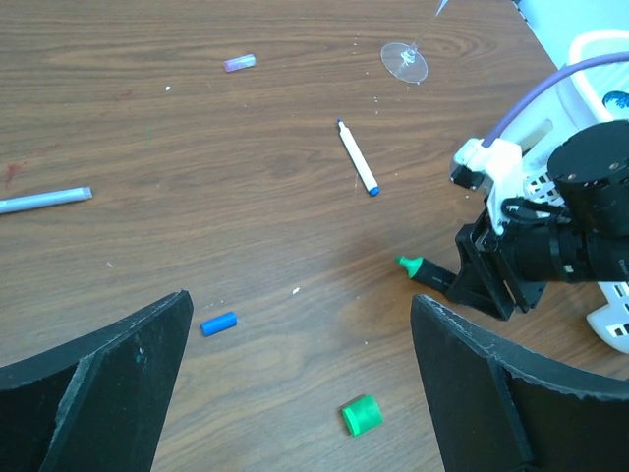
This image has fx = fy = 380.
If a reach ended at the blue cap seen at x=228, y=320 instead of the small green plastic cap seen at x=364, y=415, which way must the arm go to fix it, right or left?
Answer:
Right.
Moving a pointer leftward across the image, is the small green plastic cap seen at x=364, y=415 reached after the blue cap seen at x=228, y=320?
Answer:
No.
